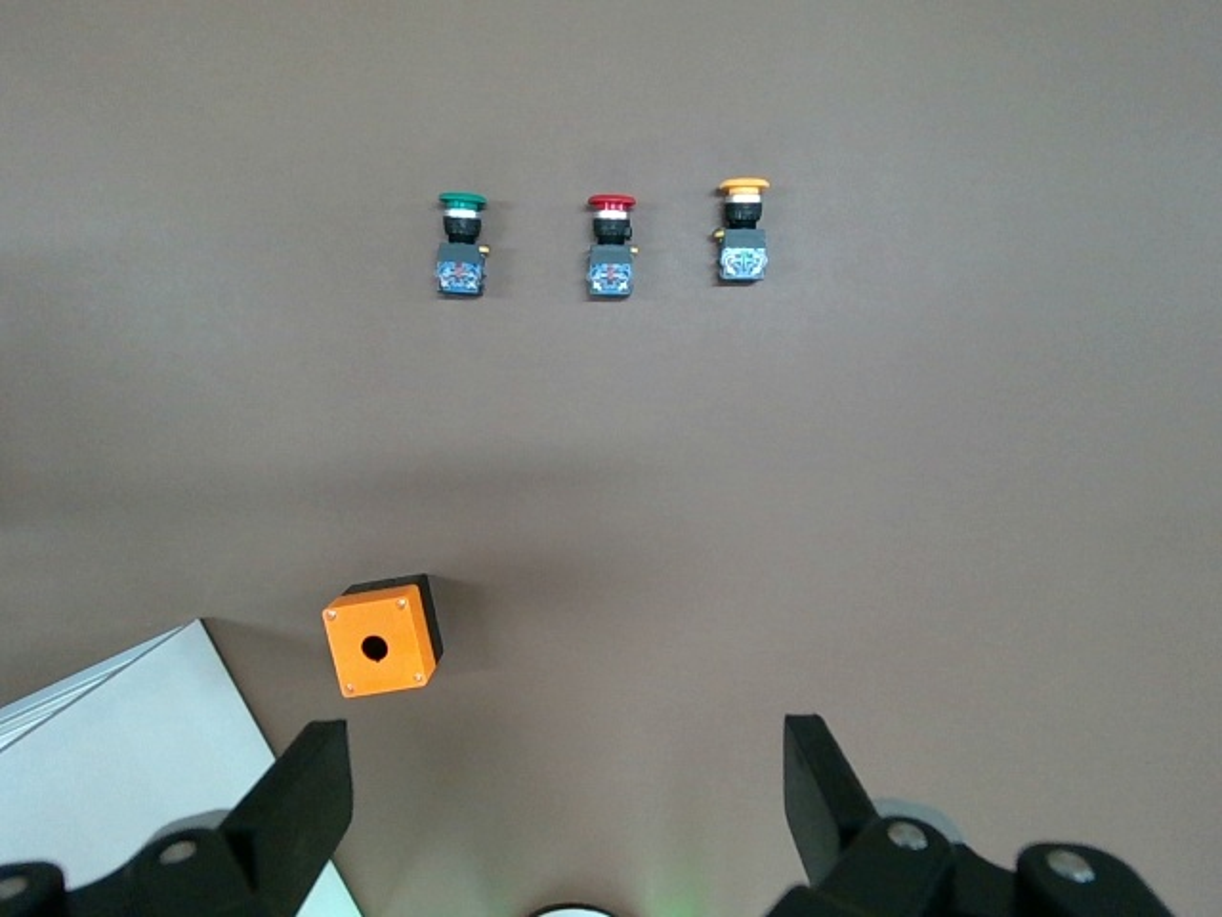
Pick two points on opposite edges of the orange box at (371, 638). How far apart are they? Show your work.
Physical size ≈ 8.5 cm
Opposite edges: (330, 647), (435, 626)
Size in the image = √((435 - 330)² + (647 - 626)²) = 107 px
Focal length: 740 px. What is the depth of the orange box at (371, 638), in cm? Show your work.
Distance from the camera = focal length · physical size / size in the image = 740 · 8.5 / 107 = 58.8 cm
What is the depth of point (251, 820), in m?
0.115
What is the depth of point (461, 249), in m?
0.584
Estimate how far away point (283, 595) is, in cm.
65.9
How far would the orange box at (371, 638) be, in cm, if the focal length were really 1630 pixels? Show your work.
Distance from the camera = focal length · physical size / size in the image = 1630 · 8.5 / 107 = 129.5 cm
